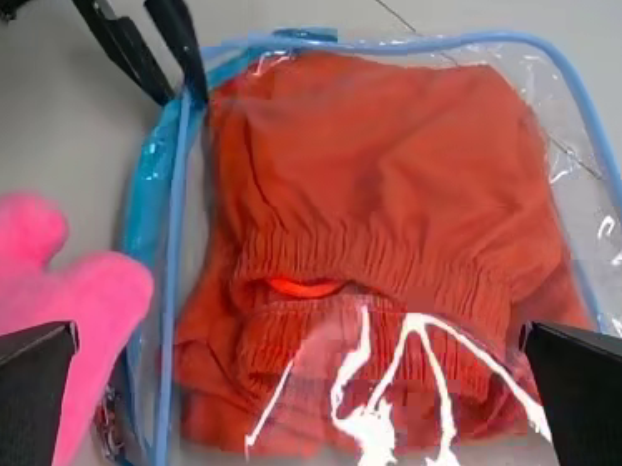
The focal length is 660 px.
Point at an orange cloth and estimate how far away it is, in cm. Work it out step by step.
Pixel: (386, 187)
Edge pixels: (204, 267), (557, 220)
Size in the image = √((557 - 204)² + (267 - 220)²) = 356 px
Actual size ≈ 14.7 cm
Depth = focal length × actual size / size in the image = 660 × 14.7 / 356 = 27.3 cm
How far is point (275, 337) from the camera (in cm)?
23.1
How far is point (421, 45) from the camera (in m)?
0.380
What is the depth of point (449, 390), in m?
0.232
